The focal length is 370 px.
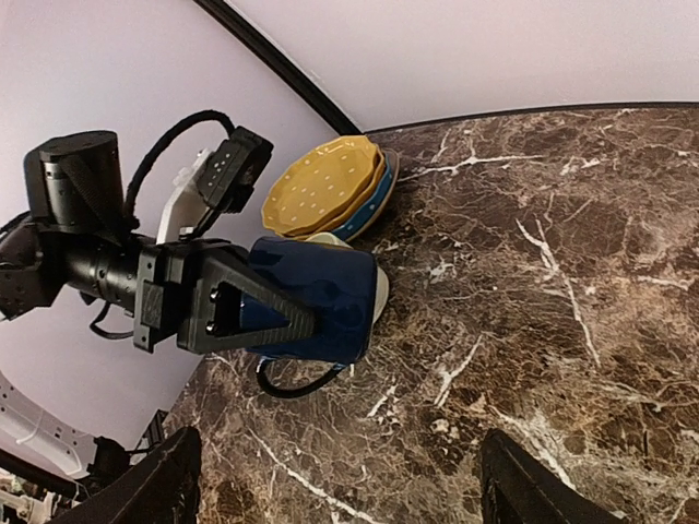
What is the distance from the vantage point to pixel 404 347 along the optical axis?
352mm

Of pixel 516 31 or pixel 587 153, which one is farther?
pixel 516 31

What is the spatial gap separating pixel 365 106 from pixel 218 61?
301 millimetres

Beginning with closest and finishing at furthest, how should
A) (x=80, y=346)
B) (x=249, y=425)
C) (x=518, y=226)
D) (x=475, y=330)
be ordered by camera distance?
(x=475, y=330), (x=518, y=226), (x=249, y=425), (x=80, y=346)

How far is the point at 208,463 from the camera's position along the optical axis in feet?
1.507

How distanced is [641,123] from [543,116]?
130 millimetres

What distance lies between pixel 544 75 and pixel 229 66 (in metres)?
0.558

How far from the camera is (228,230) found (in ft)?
2.286

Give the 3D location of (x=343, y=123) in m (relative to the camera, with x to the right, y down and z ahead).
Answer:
(0.009, -0.296, 0.763)

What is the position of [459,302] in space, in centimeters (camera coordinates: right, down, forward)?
(11.2, 3.7, 33.5)

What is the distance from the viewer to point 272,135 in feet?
2.347

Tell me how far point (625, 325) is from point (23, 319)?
841mm

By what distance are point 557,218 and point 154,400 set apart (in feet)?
2.488

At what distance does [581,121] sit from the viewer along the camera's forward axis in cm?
33.5

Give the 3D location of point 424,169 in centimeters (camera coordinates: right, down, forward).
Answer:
(11.8, -12.9, 49.9)

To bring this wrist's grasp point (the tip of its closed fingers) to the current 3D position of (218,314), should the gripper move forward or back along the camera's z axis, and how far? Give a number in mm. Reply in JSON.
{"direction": "forward", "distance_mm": 129}

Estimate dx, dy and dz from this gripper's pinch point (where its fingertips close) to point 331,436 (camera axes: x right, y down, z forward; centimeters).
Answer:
(-0.8, 12.2, 25.4)

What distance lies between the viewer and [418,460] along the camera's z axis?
27.0cm

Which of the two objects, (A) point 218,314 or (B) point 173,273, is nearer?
(B) point 173,273

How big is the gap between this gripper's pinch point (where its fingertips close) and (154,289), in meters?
0.152

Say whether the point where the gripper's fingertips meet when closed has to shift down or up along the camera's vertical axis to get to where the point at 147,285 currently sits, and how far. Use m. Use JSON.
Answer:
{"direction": "up", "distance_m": 0.039}

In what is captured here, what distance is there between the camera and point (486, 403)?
0.855 ft

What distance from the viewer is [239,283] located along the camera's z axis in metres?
0.216

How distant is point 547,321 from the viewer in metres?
0.261

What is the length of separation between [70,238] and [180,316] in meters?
0.116

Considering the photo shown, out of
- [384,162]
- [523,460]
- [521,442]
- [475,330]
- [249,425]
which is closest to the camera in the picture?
[523,460]

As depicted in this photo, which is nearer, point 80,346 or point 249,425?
point 249,425
